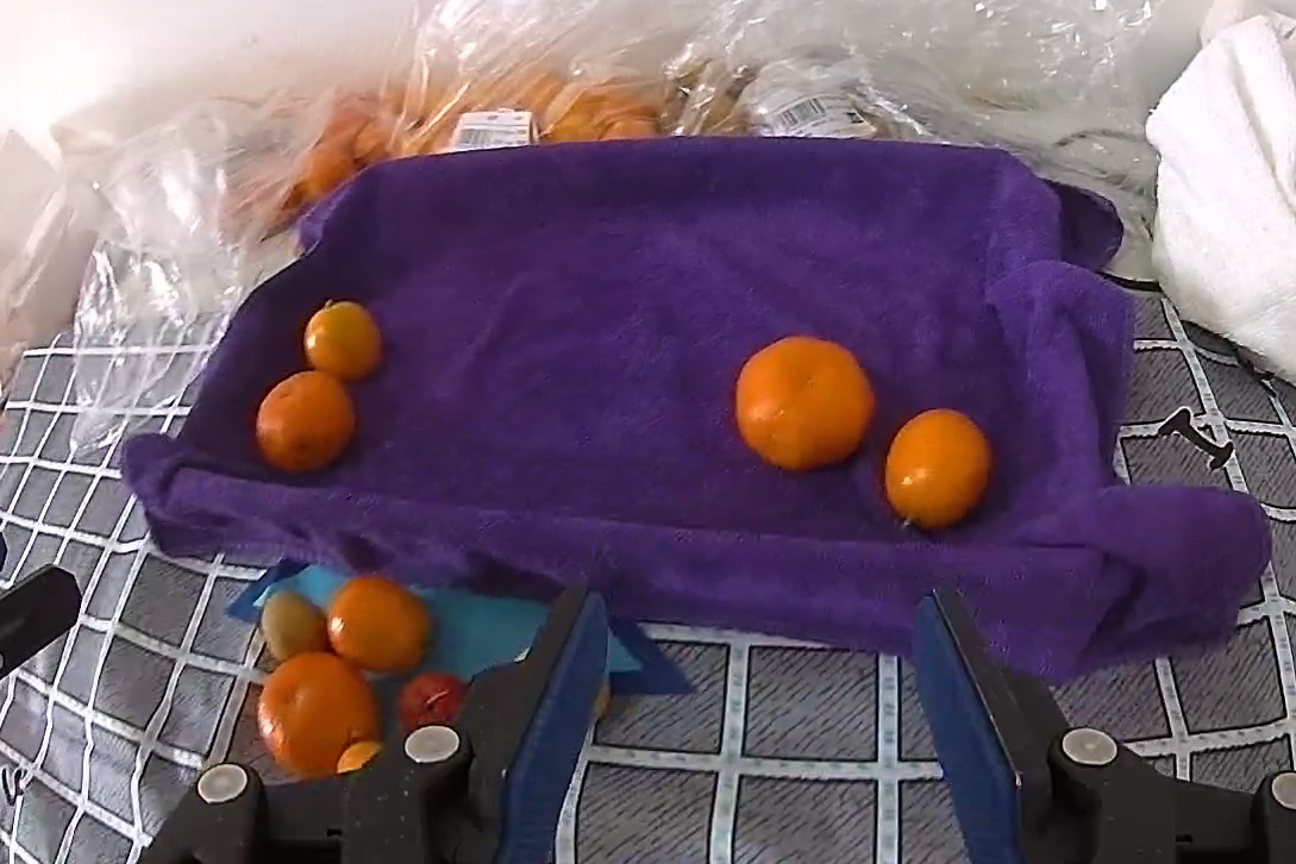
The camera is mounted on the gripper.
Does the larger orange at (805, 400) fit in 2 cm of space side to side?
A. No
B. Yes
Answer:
A
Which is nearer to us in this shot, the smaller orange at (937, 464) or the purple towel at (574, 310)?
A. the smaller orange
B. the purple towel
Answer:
A
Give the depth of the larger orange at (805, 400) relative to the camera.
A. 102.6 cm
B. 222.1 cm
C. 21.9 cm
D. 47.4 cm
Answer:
C
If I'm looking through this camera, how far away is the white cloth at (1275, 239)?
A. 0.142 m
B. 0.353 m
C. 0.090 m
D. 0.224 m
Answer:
D
